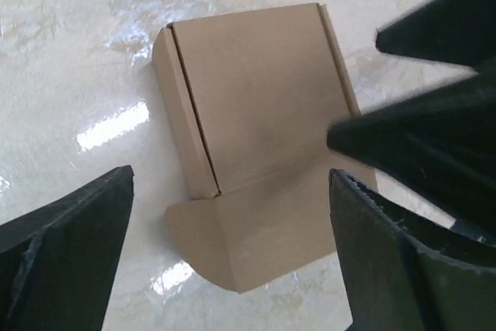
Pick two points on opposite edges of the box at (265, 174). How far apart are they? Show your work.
Actual size ≈ 15.6 cm
Edges: (243, 13), (280, 274)
Size in pixels = √((280 - 243)² + (274 - 13)²) = 264 px
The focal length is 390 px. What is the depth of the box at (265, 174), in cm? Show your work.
Distance from the camera = focal length × actual size / size in pixels = 390 × 15.6 / 264 = 23.0 cm
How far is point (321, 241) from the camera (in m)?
0.23
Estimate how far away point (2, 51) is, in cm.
24.3
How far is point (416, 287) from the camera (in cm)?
7.2
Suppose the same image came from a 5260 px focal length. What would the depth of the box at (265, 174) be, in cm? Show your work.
Distance from the camera = focal length × actual size / size in pixels = 5260 × 15.6 / 264 = 310.8 cm
